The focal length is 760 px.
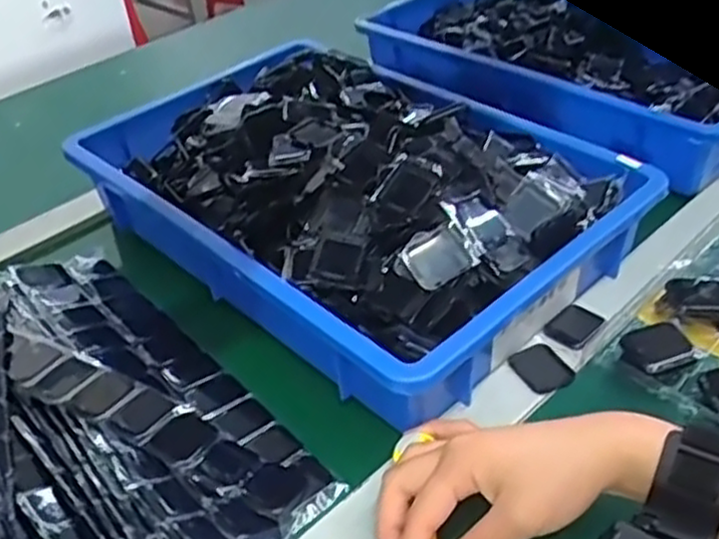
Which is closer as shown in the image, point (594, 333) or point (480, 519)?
point (480, 519)

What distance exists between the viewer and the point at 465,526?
1.345ft

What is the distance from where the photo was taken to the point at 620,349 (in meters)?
0.50

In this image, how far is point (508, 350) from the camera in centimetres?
53.5

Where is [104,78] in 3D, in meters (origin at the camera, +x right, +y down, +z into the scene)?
(-0.336, -0.252, 1.005)

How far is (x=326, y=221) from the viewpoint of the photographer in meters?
0.53

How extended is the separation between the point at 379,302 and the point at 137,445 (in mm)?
173

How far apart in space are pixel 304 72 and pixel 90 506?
1.449ft

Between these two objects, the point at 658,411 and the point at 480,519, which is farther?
the point at 658,411

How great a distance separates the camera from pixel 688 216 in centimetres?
64.6

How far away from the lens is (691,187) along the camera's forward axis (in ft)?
2.24

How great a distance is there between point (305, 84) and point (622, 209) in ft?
1.04

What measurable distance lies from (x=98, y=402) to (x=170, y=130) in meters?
0.33

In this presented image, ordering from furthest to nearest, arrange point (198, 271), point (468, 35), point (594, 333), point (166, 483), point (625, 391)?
1. point (468, 35)
2. point (198, 271)
3. point (594, 333)
4. point (625, 391)
5. point (166, 483)

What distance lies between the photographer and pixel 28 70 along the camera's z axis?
1.36 meters

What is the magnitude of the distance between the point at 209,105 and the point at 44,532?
1.434 feet

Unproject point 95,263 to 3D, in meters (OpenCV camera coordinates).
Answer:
(-0.236, -0.006, 0.681)

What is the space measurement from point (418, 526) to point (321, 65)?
490 mm

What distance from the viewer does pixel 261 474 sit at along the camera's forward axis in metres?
0.47

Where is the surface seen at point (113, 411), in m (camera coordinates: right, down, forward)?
(-0.158, 0.091, 0.488)

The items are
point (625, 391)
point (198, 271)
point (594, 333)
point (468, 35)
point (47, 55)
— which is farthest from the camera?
point (47, 55)

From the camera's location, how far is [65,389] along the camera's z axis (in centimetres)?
50.7

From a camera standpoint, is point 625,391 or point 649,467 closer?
point 649,467
